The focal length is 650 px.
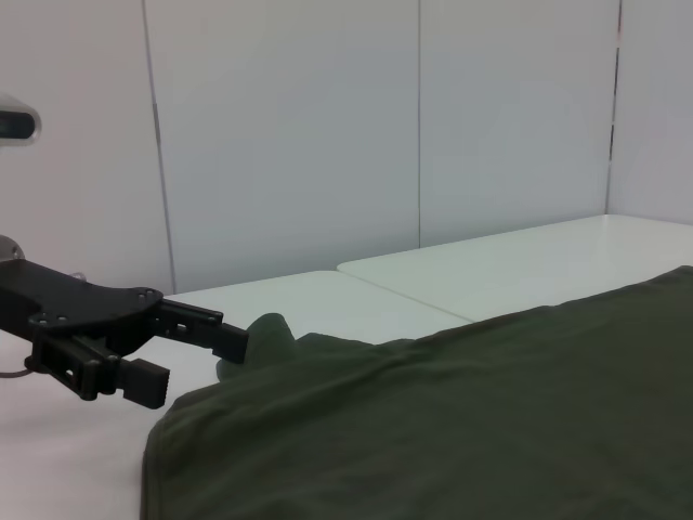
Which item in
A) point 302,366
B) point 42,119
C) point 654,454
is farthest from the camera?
point 42,119

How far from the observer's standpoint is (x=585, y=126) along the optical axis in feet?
3.790

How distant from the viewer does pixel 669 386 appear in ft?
1.649

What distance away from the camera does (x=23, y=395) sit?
0.529 meters

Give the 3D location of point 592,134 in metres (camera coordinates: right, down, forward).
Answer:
(0.423, -0.223, 1.169)

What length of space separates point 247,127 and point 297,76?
0.097 meters

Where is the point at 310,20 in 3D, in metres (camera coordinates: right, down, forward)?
(-0.057, -0.318, 0.870)

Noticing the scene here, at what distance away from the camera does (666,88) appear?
109.3 cm

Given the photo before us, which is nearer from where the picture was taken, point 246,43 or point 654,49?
point 246,43

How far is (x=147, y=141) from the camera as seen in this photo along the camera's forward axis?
0.807 m

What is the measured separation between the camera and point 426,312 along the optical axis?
0.697 meters

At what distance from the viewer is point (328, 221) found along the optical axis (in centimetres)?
95.5

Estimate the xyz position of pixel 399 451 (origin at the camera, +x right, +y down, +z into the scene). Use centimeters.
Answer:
(2.9, 12.0, 41.5)

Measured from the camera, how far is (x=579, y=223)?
1.152m

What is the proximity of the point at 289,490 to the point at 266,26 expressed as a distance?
64.0 centimetres

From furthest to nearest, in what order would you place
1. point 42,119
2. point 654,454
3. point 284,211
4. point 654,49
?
1. point 654,49
2. point 284,211
3. point 42,119
4. point 654,454

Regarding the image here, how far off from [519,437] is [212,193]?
557mm

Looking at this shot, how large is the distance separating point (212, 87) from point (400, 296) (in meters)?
0.354

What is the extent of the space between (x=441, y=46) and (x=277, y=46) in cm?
26.1

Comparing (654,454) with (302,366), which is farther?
(302,366)

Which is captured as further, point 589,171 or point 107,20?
point 589,171

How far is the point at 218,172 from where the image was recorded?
858mm

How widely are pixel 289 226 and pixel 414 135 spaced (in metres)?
0.239
